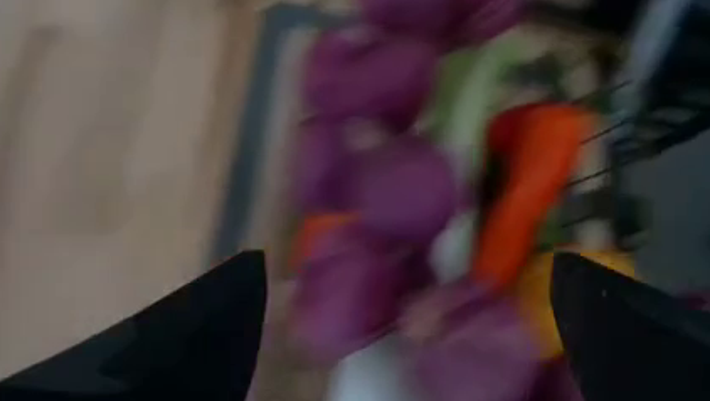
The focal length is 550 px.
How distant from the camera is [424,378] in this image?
18.4 centimetres

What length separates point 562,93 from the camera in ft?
1.632

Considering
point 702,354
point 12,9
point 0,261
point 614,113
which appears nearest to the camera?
point 702,354

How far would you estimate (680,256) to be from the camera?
151.9 cm

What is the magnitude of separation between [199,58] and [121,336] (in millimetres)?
387

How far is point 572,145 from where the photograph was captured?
31.6 cm

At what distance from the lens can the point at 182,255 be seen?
1.227 feet

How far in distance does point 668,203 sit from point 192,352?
1781 millimetres

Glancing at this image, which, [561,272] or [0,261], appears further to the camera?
[0,261]

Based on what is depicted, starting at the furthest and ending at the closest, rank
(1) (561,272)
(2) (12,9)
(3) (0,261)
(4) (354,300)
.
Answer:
(2) (12,9), (3) (0,261), (4) (354,300), (1) (561,272)

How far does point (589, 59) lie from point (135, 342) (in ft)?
1.773

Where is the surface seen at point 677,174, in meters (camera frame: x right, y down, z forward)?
(0.985, -0.080, 1.630)

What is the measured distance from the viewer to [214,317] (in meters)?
0.079

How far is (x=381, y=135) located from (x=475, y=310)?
8.1 cm

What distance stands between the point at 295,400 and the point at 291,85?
23.5 centimetres

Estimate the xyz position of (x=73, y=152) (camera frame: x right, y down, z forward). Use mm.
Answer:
(-194, -33, 378)

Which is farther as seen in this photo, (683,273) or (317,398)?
(683,273)

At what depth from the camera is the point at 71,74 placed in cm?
39.6

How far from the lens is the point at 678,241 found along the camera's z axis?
153.4 centimetres

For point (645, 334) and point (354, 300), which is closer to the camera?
point (645, 334)

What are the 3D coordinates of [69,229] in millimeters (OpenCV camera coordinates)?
(-188, 19, 362)

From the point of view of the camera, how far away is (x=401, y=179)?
0.191m

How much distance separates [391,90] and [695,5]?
1.690ft
